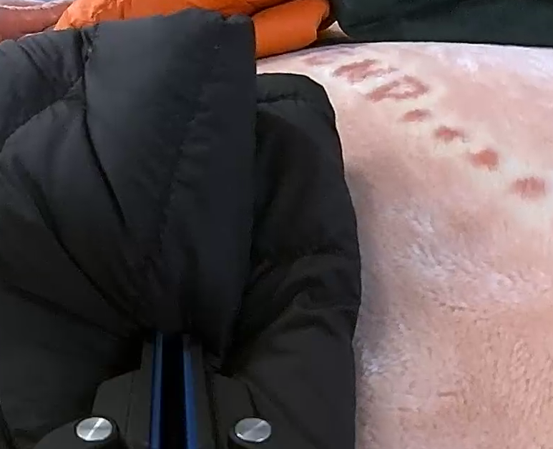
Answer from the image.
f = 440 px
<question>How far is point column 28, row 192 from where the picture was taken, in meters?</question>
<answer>0.104 m</answer>
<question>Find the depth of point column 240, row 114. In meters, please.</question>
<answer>0.121 m</answer>
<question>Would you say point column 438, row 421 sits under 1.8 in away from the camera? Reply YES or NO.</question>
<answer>NO</answer>
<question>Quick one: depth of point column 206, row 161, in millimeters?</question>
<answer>115 mm</answer>
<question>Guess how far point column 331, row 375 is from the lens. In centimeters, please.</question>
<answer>10.4 cm</answer>
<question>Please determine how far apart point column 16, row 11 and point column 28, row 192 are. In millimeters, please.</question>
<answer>327 mm</answer>
